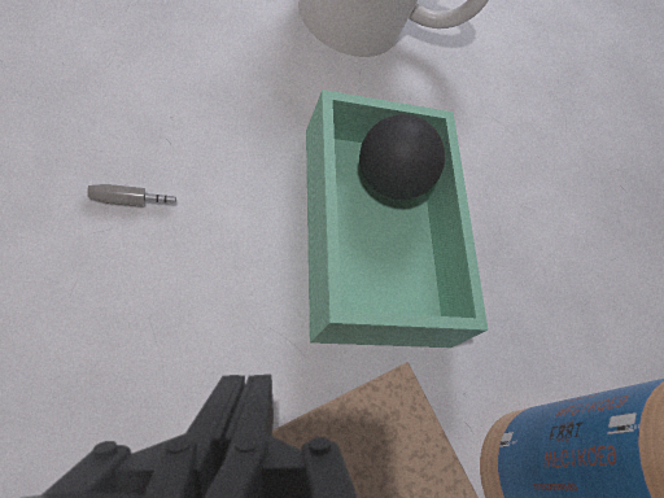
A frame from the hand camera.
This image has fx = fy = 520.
> How far is it from the plug located at (126, 195) over to the ball located at (402, 157), in metres? Answer in JSON.
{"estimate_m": 0.126}
> I want the one farther from the camera, the tray located at (387, 239) or the plug located at (126, 195). Answer in JSON.
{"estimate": "tray"}
> Based on this photo, what's the distance between the tray located at (387, 239) and the spot at (287, 186), in metres? Answer in JSON.
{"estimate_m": 0.058}
> Compute the depth of the spot at (92, 71) in camera coordinates. Answer in metres. Answer in JSON.
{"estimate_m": 0.261}
> How distant is the spot at (265, 119) from the spot at (376, 206), in metres? Answer in JSON.
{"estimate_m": 0.076}
> How far back from the lens is the ball located at (402, 157), in metres? Answer in JSON.
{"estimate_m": 0.242}
> Tell me the distance from the viewpoint to the spot at (376, 206). Answer in metres. Answer in JSON.
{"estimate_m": 0.273}
